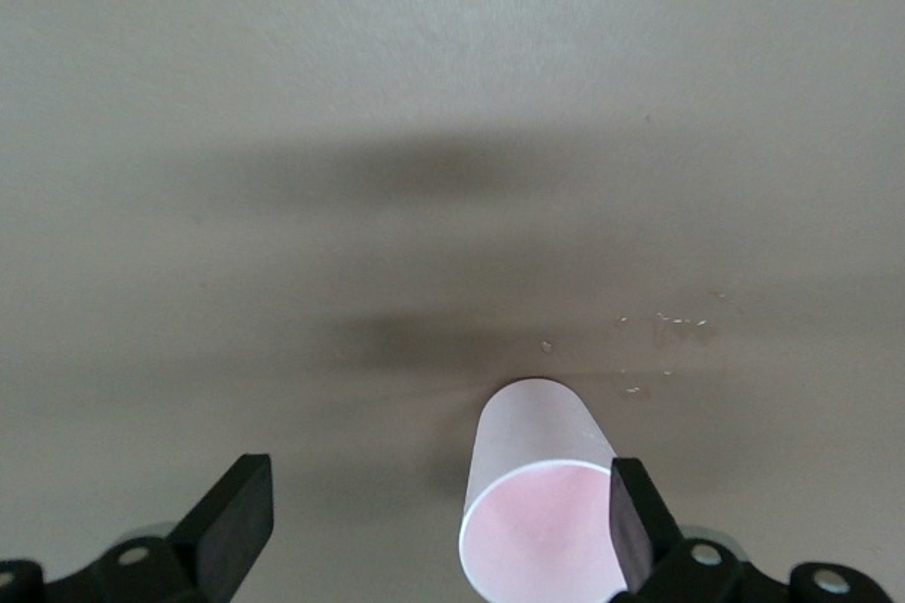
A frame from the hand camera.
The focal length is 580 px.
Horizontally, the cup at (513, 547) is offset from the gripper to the right.
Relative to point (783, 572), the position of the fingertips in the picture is higher.
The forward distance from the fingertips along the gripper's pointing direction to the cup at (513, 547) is 8.6 centimetres.
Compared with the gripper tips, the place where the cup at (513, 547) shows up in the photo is lower.
